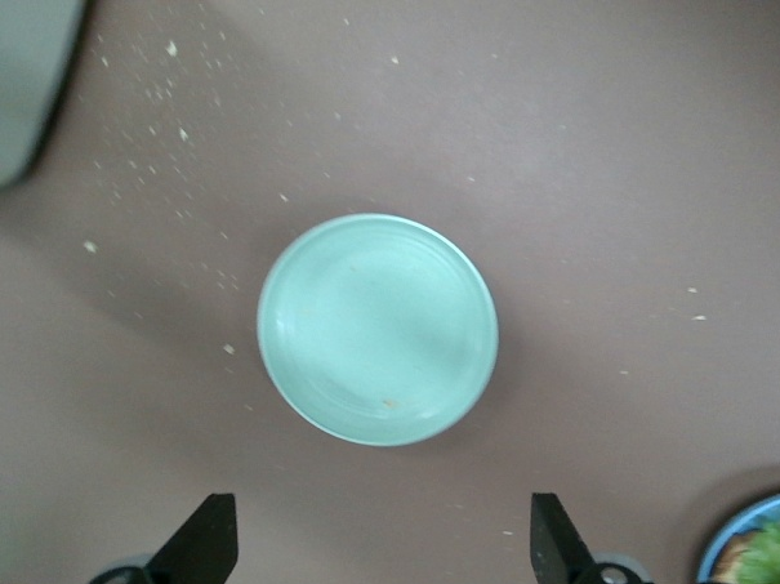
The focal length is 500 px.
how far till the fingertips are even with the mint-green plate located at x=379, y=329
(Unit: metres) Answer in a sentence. In the pointing direction, the distance still to close between the jaws and the mint-green plate located at x=379, y=329 is 0.28 m.
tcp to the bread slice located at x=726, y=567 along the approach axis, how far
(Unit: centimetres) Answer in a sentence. To be level with the bread slice located at x=726, y=567, the gripper must still advance 26 cm.
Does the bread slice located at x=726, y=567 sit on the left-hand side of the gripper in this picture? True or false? false
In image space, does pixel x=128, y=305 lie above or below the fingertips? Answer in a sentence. In the image, pixel x=128, y=305 is above the fingertips.
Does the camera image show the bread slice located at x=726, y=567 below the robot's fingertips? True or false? True.
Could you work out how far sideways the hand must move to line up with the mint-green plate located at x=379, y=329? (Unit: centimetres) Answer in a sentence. The off-center distance of the mint-green plate located at x=379, y=329 from the gripper centerline is 2 cm left.
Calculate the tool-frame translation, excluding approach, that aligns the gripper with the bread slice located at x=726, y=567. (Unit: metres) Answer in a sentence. Aligning the claw with the bread slice located at x=726, y=567 in the gripper's own frame takes 0.29 m right and 0.19 m down.
